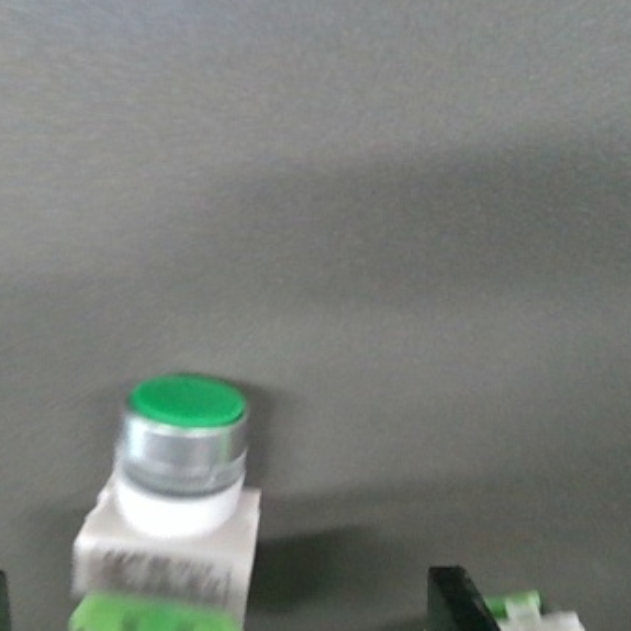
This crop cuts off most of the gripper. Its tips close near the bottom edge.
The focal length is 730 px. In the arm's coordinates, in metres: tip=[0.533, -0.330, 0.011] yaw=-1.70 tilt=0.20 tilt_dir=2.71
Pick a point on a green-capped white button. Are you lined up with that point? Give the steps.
Green-capped white button: at (178, 512)
Going straight down, the gripper lands at: (221, 617)
Gap right in the image ≈ -0.008 m
Gap up in the image ≈ 0.029 m
Image right, in the arm's axes = (cos(yaw), sin(yaw)) = (cos(-1.70), sin(-1.70)) = (-0.129, -0.992)
Image up, in the arm's axes = (-sin(yaw), cos(yaw)) = (0.992, -0.129)
Move = gap right · image right + gap up · image up = -0.008 · (-0.129, -0.992) + 0.029 · (0.992, -0.129) = (0.030, 0.004) m
New position = tip + move = (0.533, -0.330) + (0.030, 0.004) = (0.563, -0.326) m
Distance to move = √(0.030² + 0.004²) = 0.030 m
Lined up (within 0.02 m)? 0.030 ≥ 0.02, so no
